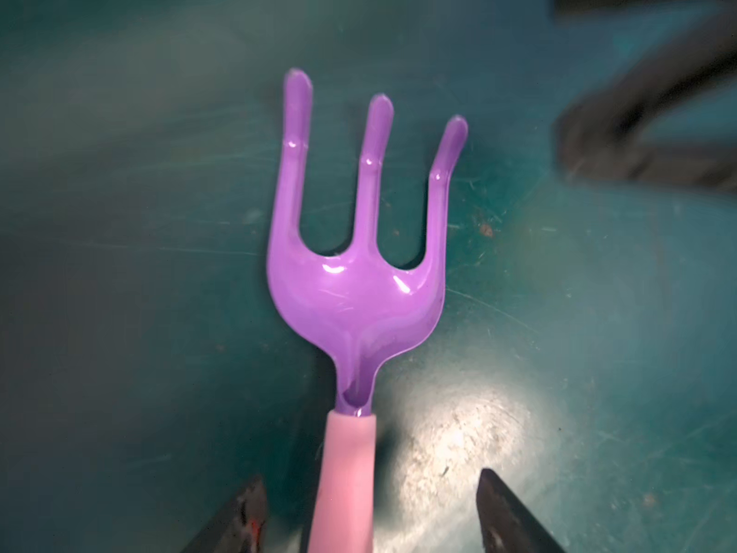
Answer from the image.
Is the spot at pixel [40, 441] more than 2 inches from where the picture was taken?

Yep.

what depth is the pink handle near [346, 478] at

4 inches.

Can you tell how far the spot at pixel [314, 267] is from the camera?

5 inches.

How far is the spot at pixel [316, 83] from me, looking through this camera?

5 inches.

